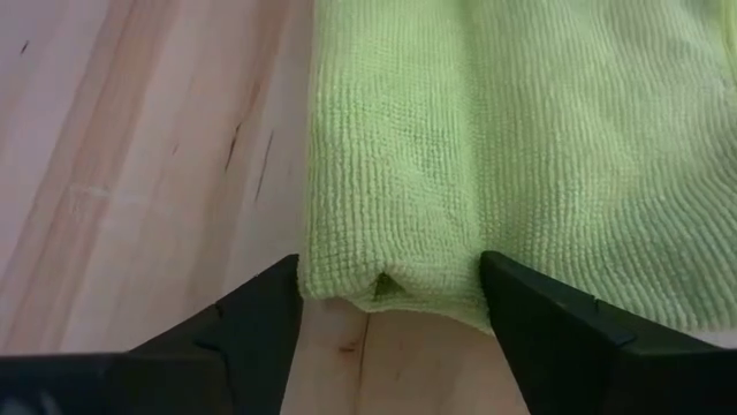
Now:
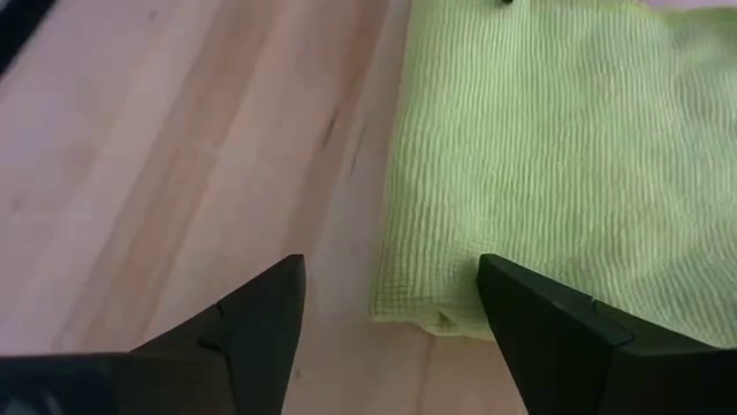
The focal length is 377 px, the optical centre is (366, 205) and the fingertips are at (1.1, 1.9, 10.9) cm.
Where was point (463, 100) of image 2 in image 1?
[382, 45]
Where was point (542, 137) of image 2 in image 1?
[468, 82]
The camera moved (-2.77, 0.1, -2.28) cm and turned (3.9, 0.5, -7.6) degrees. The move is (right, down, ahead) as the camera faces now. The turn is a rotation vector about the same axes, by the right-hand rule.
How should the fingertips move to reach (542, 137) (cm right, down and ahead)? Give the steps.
In image 1: (468, 82)
Lens distortion: small
With the camera's turn undone = (468, 82) rotated by (-3.9, -0.5, 7.6) degrees = (476, 124)
Disparity in x = 476 - 542 = -66 px
Pixels from centre = 476 - 366 = 110 px
Depth = (focal length × move right - pixels from centre × move ahead) / disparity = (377 × (-2.77) - 110 × (-2.28)) / (-66) = (-1044.29 - (-250.8)) / (-66) = -793.49 / (-66) = 12.0 cm
Right of the camera = (x - centre x) × depth / focal length = (542 - 366) × 12.0 / 377 = 5.6 cm
Down from the camera = (y - centre y) × depth / focal length = (137 - 205) × 12.0 / 377 = -2.2 cm
From the fingertips = (right, down, depth) - fingertips = (5.6, -2.2, 12.0) - (1.1, 1.9, 10.9) = (4.5, -4.1, 1.1) cm
Between the fingers? no
